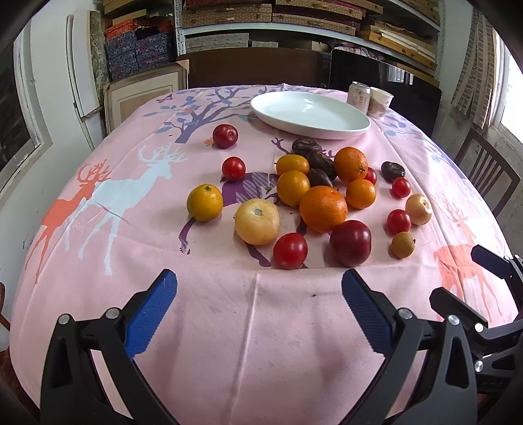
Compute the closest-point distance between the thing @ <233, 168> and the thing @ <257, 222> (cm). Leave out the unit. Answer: 6.4
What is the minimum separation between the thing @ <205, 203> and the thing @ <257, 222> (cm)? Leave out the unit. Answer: 2.1
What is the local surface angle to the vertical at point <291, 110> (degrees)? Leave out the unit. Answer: 85
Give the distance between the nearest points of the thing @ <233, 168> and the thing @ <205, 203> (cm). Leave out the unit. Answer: 4.8
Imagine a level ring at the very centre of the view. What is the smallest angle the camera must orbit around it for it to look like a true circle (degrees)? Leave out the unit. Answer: 42
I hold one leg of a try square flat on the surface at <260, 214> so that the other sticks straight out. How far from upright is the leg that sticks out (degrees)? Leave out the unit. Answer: 4
